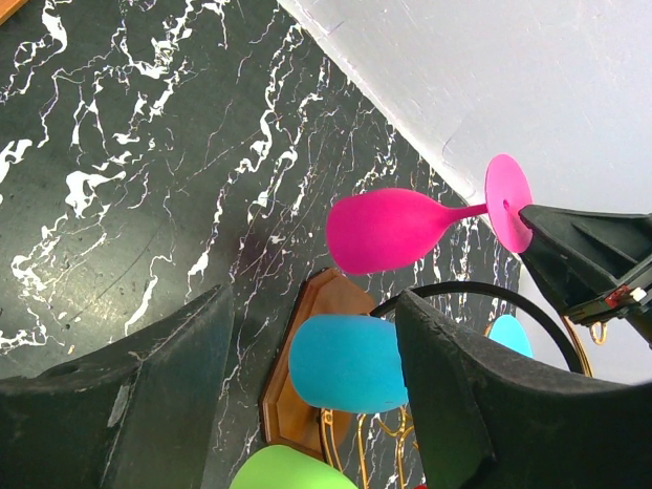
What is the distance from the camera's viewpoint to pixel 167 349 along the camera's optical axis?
0.284 ft

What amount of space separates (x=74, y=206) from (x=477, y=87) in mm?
542

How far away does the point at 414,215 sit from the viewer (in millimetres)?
354

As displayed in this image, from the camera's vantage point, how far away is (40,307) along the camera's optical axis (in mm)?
312

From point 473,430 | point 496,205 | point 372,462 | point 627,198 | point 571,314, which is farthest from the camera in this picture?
point 627,198

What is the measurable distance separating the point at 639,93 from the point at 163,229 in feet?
2.055

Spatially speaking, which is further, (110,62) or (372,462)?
(372,462)

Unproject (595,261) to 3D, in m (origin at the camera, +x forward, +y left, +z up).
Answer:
(0.289, -0.189, -0.012)

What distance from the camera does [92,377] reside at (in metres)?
0.068

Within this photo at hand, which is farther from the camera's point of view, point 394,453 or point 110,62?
point 394,453

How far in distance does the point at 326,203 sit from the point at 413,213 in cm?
20.6

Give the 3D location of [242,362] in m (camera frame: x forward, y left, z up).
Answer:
(0.430, 0.088, -0.124)

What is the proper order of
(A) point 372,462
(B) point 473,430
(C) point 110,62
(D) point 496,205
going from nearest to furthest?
(B) point 473,430 → (D) point 496,205 → (C) point 110,62 → (A) point 372,462

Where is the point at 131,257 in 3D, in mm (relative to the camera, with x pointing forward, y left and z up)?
(365, 175, -12)

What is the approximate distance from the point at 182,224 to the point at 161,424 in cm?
34.2

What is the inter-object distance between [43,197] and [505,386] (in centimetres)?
36.9

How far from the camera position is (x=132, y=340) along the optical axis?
0.304 feet

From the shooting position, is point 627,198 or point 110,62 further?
point 627,198

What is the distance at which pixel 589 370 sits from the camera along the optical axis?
318 mm

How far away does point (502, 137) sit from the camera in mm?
673

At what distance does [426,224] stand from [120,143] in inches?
11.20

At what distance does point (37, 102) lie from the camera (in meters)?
0.326

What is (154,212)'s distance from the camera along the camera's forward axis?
0.384m
